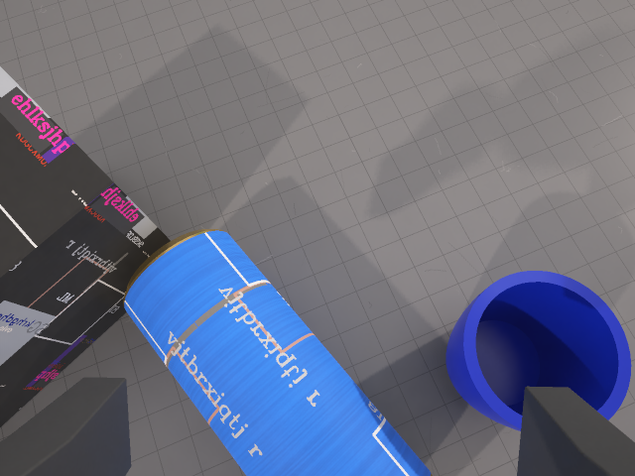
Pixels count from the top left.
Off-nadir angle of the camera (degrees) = 19
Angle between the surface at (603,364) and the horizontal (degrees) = 88
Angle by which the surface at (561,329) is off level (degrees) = 83
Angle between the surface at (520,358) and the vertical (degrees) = 90
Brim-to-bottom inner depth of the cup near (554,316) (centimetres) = 5.1
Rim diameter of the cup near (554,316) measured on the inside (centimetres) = 4.8
